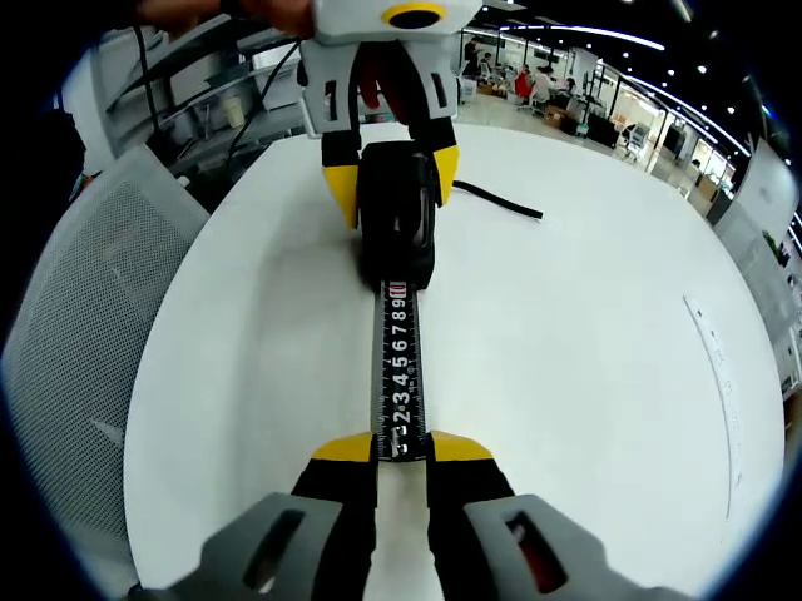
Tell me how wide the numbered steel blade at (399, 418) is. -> About 2.4 cm, judging by the image.
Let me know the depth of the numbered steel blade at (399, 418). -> Estimated at 12.1 cm.
